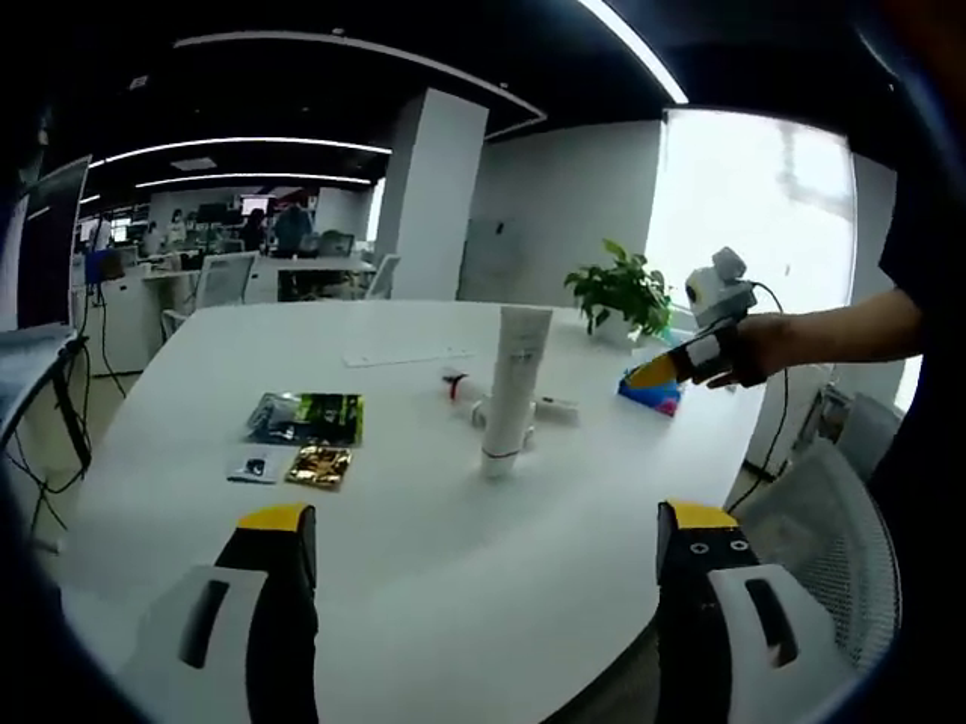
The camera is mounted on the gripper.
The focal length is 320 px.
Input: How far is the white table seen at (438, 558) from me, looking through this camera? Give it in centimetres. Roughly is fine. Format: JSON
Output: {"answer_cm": 23}
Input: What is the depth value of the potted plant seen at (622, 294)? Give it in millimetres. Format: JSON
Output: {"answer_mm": 986}
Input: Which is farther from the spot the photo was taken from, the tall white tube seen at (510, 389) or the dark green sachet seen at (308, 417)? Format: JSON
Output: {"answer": "dark green sachet"}
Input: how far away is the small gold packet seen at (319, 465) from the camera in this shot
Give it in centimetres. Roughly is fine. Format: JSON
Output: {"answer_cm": 29}
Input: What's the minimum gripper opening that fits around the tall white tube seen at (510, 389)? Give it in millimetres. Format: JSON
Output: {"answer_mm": 39}
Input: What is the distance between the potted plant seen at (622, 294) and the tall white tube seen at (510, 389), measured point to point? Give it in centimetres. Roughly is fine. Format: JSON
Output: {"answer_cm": 84}
